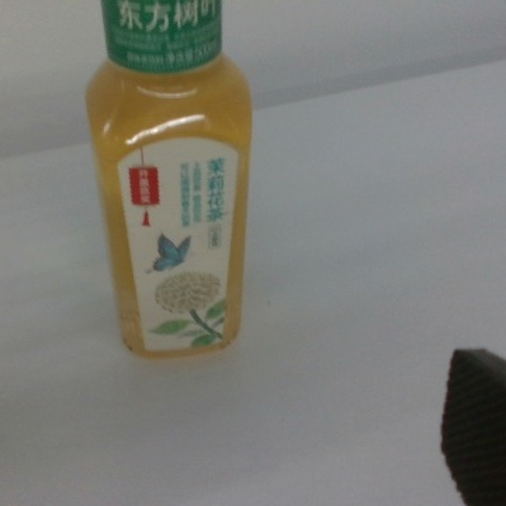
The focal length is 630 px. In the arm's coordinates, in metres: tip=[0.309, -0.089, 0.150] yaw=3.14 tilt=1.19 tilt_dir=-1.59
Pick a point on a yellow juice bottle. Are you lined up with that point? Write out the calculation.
Yellow juice bottle: at (169, 104)
Going straight down, the gripper lands: below the image
Gap right in the image ~ -0.008 m
Gap up in the image ~ 0.125 m
Image right, in the arm's axes = (cos(yaw), sin(yaw)) = (cos(3.14), sin(3.14)) = (-1.000, 0.002)
Image up, in the arm's axes = (-sin(yaw), cos(yaw)) = (-0.002, -1.000)
Move = gap right * image right + gap up * image up = -0.008 * (-1.000, 0.002) + 0.125 * (-0.002, -1.000) = (0.008, -0.125) m
Goal = tip + move = (0.309, -0.089) + (0.008, -0.125) = (0.317, -0.214) m
Length of the move = sqrt(0.008**2 + (-0.125)**2) = 0.125 m
Lined up (within 0.02 m)? 0.125 >= 0.02, so no
